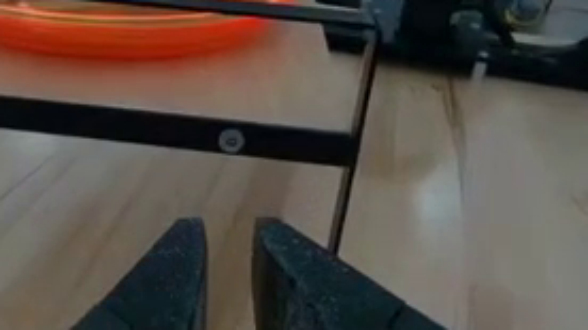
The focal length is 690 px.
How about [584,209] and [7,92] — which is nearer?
[7,92]

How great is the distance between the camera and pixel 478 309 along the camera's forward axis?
383mm

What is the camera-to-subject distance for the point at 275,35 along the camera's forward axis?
0.27 m

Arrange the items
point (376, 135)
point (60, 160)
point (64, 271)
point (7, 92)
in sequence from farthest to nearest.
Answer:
point (376, 135) > point (60, 160) > point (64, 271) > point (7, 92)

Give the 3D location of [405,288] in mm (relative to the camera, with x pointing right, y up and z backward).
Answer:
(58, -66, -389)

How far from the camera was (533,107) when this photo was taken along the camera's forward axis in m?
0.66

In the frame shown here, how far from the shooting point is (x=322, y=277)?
0.09m

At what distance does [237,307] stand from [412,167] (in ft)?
0.71

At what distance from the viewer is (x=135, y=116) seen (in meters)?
0.20

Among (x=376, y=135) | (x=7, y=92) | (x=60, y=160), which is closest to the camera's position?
(x=7, y=92)

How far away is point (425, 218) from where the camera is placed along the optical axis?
1.499 feet

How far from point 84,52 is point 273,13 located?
7.5 cm

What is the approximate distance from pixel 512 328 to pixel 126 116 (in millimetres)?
254

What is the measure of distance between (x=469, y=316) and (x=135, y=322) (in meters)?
0.33

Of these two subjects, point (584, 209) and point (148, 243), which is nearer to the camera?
point (148, 243)

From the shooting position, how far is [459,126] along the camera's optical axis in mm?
603

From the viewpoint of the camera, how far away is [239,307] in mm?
350

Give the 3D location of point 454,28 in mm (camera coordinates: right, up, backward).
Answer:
(158, 138, -724)

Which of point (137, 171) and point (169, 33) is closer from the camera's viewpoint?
point (169, 33)

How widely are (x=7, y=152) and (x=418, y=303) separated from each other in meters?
0.28

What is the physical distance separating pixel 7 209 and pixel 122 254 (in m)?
0.08

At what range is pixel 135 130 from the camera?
0.20 meters

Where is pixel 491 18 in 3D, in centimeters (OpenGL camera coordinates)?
(19.6, 15.0, -73.8)
